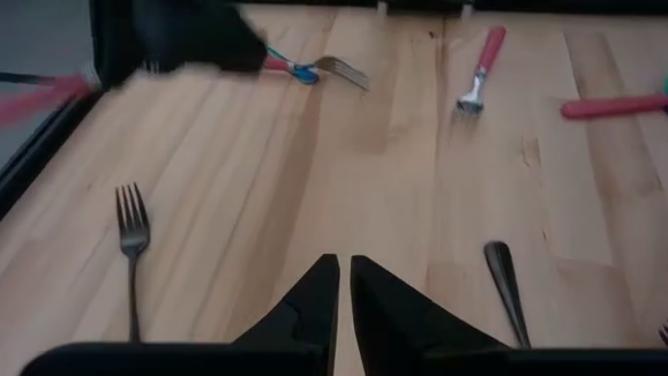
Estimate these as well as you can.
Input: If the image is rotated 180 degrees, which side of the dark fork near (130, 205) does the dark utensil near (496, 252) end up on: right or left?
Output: Left
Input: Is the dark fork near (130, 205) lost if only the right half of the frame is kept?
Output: Yes
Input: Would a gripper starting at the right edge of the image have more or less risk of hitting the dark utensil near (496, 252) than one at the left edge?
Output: More
